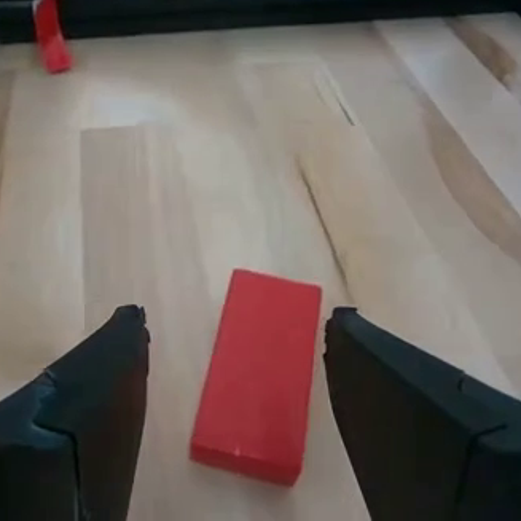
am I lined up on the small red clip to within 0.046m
no
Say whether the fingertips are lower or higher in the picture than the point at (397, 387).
higher
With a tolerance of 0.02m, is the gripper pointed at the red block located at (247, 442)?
no
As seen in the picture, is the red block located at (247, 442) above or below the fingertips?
below
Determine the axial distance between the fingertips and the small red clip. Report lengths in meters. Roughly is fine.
~0.19m
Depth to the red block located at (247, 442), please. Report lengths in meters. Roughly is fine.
~0.14m
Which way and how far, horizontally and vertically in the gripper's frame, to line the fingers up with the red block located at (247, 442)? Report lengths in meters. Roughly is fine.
right 0.01m and down 0.04m
